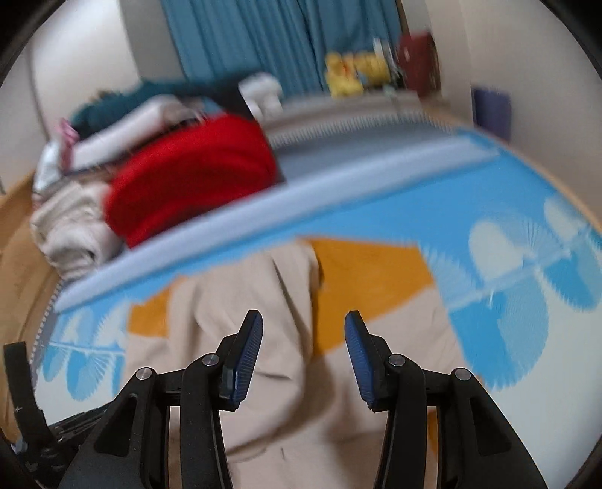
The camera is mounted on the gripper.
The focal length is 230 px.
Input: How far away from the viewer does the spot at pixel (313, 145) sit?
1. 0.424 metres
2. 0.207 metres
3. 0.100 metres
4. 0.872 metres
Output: 4
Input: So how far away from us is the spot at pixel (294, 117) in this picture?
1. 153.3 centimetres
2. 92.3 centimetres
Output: 2
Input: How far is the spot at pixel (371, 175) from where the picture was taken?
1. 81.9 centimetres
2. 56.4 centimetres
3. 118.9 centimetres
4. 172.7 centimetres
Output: 2
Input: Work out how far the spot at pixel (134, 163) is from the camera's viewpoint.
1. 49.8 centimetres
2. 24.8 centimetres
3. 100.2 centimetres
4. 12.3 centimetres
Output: 1
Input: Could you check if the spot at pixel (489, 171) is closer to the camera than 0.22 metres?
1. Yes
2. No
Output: 2
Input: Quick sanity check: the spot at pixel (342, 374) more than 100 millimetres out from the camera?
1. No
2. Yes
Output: 2
